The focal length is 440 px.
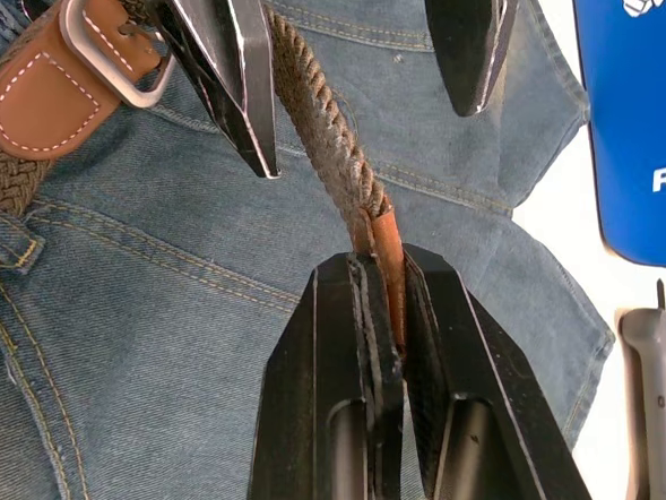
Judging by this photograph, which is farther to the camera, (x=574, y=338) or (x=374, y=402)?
(x=574, y=338)

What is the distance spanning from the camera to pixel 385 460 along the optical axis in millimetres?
66

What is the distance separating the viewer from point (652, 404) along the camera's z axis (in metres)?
0.345

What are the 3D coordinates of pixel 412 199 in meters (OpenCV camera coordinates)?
(0.047, -0.030, 0.268)

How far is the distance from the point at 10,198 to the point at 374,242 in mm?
121

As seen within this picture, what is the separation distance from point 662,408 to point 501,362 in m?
0.379

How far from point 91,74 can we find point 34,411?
0.117 metres

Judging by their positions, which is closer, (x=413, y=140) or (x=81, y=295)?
(x=81, y=295)

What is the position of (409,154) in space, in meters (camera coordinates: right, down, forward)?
(0.047, -0.059, 0.274)

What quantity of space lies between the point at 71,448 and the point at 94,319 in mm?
47

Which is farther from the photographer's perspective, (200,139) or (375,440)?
(200,139)

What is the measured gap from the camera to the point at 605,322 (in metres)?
0.345

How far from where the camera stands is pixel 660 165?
0.321m

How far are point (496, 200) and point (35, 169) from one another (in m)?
0.261

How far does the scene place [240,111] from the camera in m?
0.085

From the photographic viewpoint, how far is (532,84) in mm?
338

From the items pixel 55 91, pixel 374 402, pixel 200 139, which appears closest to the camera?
pixel 374 402

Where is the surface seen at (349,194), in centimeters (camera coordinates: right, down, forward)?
(0.3, -1.1, 8.9)

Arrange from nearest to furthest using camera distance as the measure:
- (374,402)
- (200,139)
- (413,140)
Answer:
1. (374,402)
2. (200,139)
3. (413,140)

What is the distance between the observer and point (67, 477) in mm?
166

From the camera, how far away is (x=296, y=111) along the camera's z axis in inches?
4.19

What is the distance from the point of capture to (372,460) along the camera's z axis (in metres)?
0.065

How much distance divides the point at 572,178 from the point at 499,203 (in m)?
0.098
